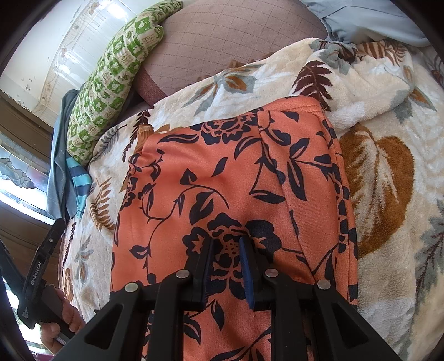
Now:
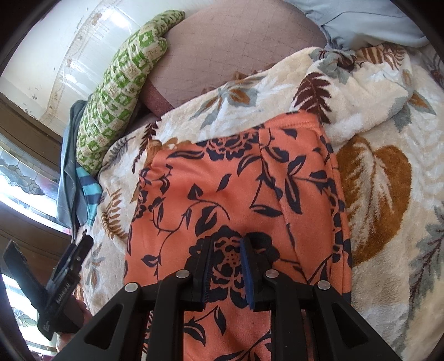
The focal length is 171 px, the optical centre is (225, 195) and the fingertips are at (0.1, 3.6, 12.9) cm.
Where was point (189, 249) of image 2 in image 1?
[182, 238]
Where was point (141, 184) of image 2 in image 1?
[131, 171]
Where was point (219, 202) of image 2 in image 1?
[215, 188]
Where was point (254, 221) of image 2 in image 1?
[255, 208]
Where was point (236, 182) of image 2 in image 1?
[234, 165]
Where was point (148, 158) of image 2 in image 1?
[138, 144]
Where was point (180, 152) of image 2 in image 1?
[173, 136]
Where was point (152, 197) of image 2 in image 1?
[141, 184]
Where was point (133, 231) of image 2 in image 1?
[121, 220]
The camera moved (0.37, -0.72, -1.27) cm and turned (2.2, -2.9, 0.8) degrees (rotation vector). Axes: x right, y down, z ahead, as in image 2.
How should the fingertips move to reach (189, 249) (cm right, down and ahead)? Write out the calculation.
Match in image 1: (182, 238)
Lens distortion: small
Corrected for the turn = (182, 238) rotated by (-2.2, 2.9, -0.8) degrees = (191, 245)
Disparity in y = 245 - 249 = -4 px, too small to triangulate
Estimated depth: about 14.3 cm
Right of the camera: about -3.2 cm
Down from the camera: about 4.7 cm
Offset = (right, down, depth) - fingertips = (-3.2, 4.7, 14.3) - (0.1, 3.6, 12.9) = (-3.3, 1.1, 1.4) cm
Between the fingers? maybe
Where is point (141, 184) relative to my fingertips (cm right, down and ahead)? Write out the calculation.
Match in image 1: (131, 171)
Lens distortion: too large to triangulate
Estimated depth: about 23.7 cm
Right of the camera: about -12.6 cm
Down from the camera: about -1.7 cm
Offset = (right, down, depth) - fingertips = (-12.6, -1.7, 23.7) - (0.1, 3.6, 12.9) = (-12.7, -5.3, 10.8) cm
Between the fingers? no
